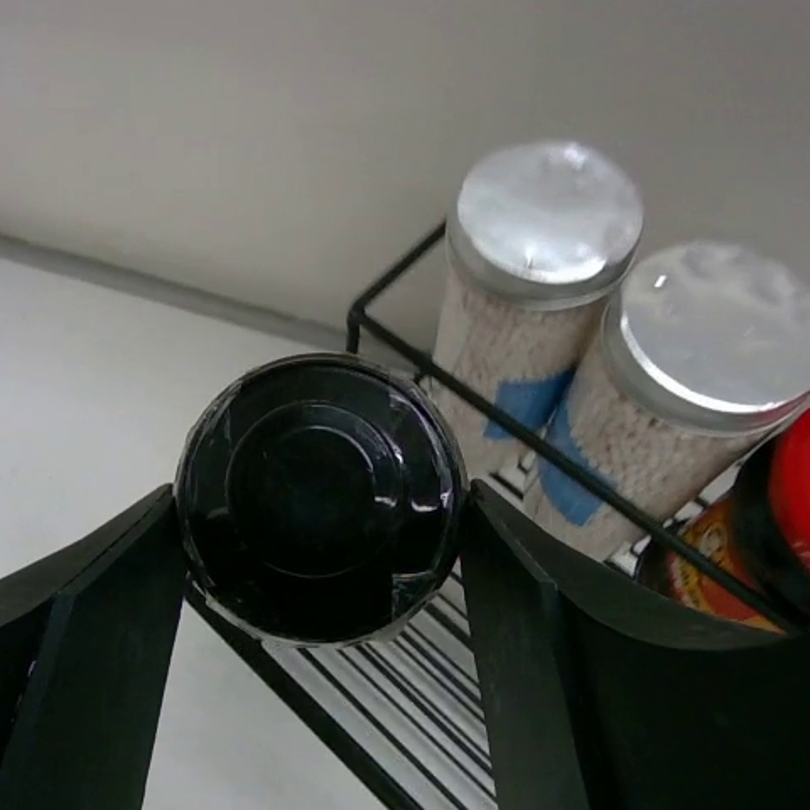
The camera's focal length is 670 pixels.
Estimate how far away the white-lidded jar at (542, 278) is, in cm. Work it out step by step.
True span ≈ 5.2 cm
Edges: (448, 230), (601, 309)
Span in pixels = √((601 − 448)² + (309 − 230)²) = 172 px
Distance from the camera = focal length × true span ÷ span in pixels = 670 × 5.2 ÷ 172 = 20.3 cm
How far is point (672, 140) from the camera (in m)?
0.312
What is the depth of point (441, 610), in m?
0.078
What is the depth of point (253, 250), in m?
0.498
